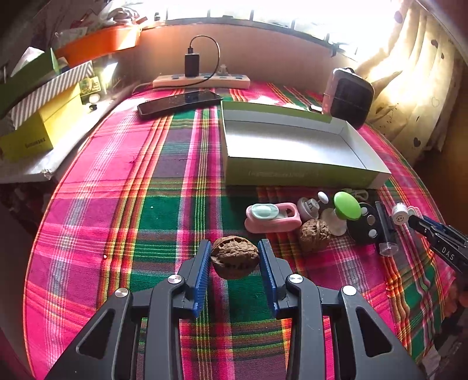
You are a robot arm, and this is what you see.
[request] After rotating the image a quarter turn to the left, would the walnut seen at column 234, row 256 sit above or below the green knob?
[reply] Below.
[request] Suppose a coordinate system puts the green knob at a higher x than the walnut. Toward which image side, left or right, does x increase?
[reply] Right.
